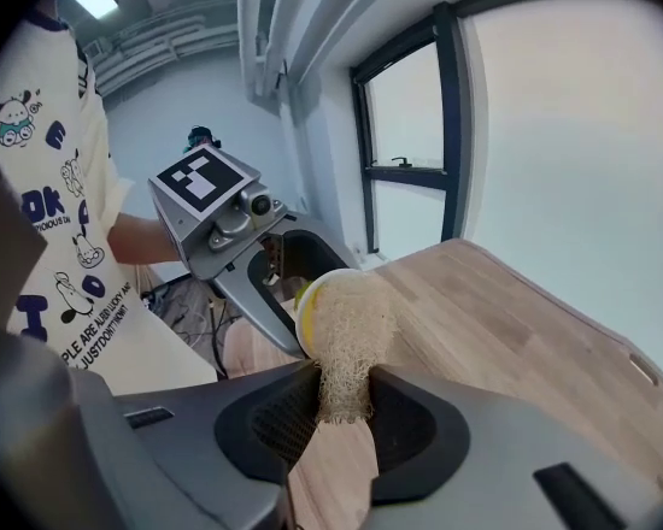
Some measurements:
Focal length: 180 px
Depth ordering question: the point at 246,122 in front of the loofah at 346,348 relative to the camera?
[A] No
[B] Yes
[A]
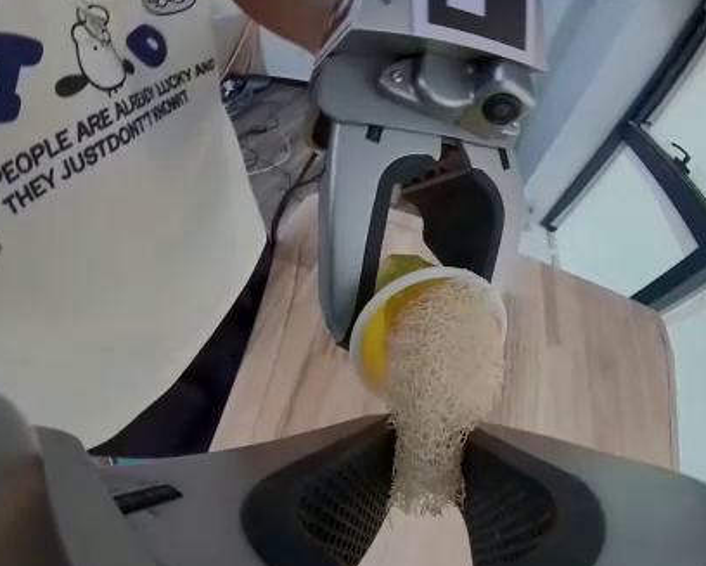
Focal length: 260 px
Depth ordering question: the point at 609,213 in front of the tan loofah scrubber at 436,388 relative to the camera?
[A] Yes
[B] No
[B]
